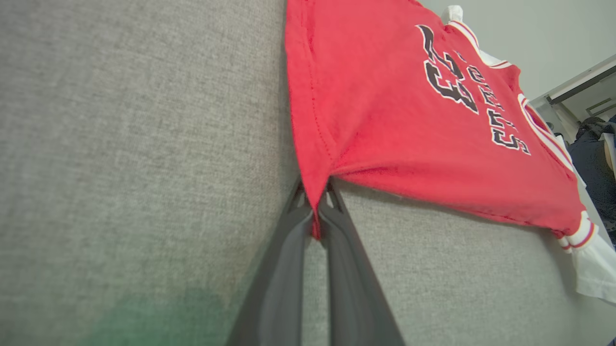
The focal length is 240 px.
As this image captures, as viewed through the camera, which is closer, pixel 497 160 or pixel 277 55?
pixel 277 55

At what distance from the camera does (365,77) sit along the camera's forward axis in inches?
5.95

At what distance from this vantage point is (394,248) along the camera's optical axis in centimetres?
11.9

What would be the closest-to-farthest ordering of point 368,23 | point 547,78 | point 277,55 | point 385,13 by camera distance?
point 277,55 < point 368,23 < point 385,13 < point 547,78

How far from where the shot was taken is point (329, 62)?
0.473 feet

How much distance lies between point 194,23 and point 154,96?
0.159ft

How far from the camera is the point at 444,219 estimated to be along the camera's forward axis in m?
0.144

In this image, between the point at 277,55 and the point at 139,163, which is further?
the point at 277,55

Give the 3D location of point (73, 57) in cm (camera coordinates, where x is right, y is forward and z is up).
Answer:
(-8.6, 8.1, 4.0)

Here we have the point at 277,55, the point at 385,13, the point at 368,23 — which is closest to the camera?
the point at 277,55

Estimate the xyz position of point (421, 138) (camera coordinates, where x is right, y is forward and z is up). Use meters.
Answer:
(0.076, 0.157, 0.018)

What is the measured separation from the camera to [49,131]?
2.78 inches

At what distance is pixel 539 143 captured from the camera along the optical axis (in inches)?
10.53

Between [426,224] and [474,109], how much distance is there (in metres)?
0.150

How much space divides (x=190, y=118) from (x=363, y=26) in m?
0.150

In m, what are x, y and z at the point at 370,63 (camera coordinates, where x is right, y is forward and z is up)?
(0.043, 0.160, 0.070)

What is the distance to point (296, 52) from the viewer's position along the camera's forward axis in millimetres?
126

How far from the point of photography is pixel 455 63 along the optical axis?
0.816ft

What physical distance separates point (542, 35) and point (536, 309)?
3.032 feet

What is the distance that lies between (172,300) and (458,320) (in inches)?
5.68

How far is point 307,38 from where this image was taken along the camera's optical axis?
0.140 meters

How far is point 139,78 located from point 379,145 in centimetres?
11.9

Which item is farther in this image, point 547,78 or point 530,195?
point 547,78
